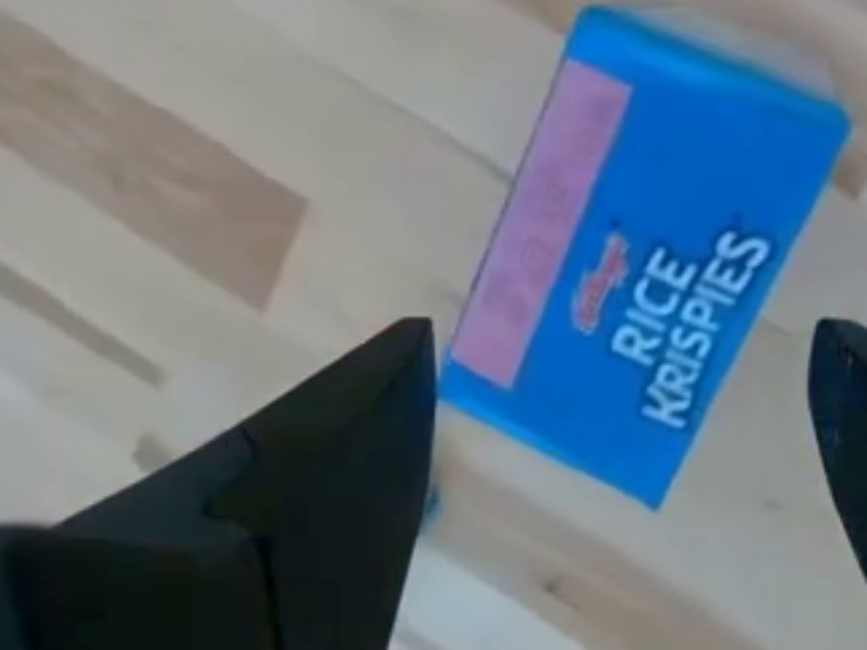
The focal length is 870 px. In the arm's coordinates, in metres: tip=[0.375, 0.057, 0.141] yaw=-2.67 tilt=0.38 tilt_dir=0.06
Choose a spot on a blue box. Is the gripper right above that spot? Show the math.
Blue box: at (683, 151)
Going straight down, the gripper lands at: (666, 304)
Offset right in the picture: about 0.002 m
Offset up in the picture: about 0.023 m
Picture right, in the arm's axes = (cos(yaw), sin(yaw)) = (cos(-2.67), sin(-2.67)) = (-0.891, -0.454)
Picture up, in the arm's axes = (-sin(yaw), cos(yaw)) = (0.454, -0.891)
Move = offset right * picture right + offset up * picture up = 0.002 * (-0.891, -0.454) + 0.023 * (0.454, -0.891) = (0.009, -0.021) m
New position = tip + move = (0.375, 0.057) + (0.009, -0.021) = (0.384, 0.036) m
Distance to move = sqrt(0.009^2 + (-0.021)^2) = 0.023 m
Lined up (within 0.02 m)? 0.023 >= 0.02, so no
